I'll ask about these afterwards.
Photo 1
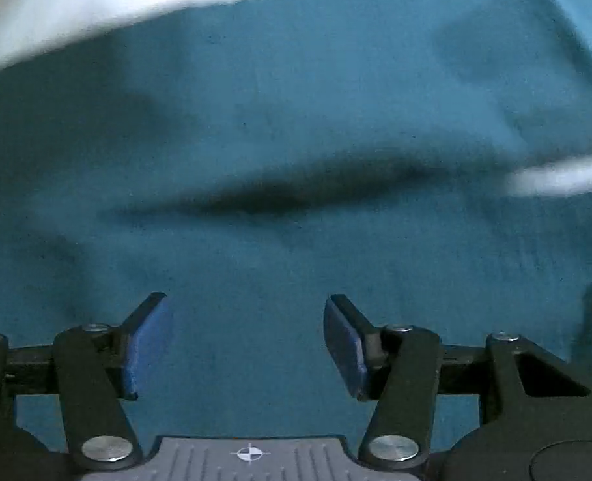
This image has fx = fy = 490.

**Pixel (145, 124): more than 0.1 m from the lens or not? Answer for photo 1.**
Yes

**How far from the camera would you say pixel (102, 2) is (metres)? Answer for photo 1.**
Approx. 0.323 m

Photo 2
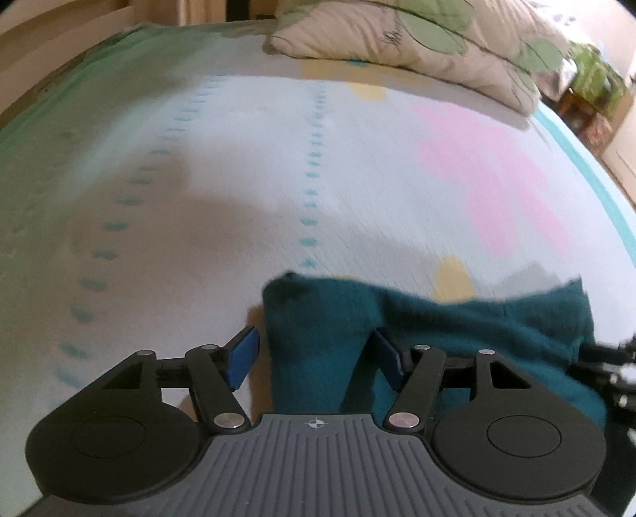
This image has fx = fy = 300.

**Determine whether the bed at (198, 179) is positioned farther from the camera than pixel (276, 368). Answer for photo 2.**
Yes

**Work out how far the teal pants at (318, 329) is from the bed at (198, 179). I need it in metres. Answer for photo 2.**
Approx. 0.172 m

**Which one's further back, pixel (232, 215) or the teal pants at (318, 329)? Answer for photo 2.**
Pixel (232, 215)

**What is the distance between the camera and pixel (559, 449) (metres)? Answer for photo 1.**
Approx. 0.061 m

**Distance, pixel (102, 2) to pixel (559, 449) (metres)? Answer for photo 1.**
Approx. 0.387 m

